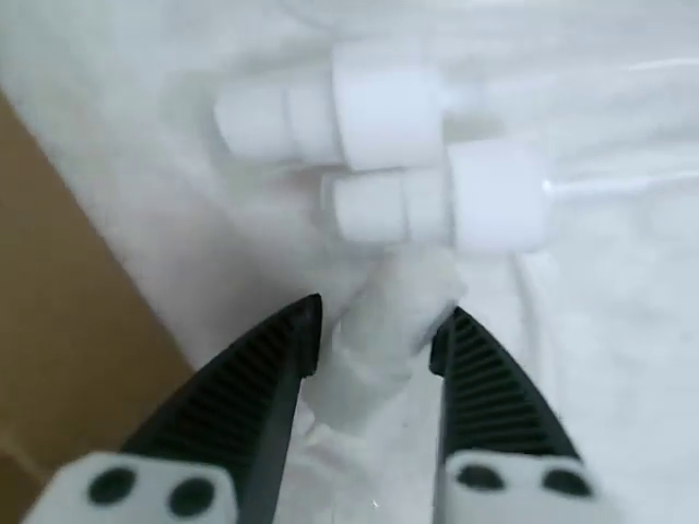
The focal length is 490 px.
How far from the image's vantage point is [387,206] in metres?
0.103

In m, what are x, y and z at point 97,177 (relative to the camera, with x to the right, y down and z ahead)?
(-0.062, -0.020, 0.118)

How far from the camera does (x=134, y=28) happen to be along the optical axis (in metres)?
0.104

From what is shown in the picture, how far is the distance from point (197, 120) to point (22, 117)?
0.039 m

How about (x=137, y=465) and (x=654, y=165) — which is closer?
(x=137, y=465)

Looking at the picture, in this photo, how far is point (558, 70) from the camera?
102 millimetres

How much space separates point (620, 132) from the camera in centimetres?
10.6

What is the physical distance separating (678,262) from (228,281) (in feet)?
0.362

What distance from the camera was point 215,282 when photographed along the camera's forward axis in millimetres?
128

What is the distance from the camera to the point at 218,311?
132 millimetres

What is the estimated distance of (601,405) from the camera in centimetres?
13.6

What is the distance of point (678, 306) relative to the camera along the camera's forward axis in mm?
122

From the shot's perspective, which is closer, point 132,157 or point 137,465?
point 137,465

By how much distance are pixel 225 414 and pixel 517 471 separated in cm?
5.4

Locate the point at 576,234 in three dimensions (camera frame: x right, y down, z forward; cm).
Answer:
(5.1, -0.7, 11.6)

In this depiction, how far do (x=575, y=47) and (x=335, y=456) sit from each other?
0.126 meters

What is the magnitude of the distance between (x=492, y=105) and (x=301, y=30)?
0.139ft

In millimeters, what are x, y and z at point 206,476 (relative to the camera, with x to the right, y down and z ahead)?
(-24, 33, 76)

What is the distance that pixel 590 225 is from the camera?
0.376 feet

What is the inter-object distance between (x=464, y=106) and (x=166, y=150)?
68 mm
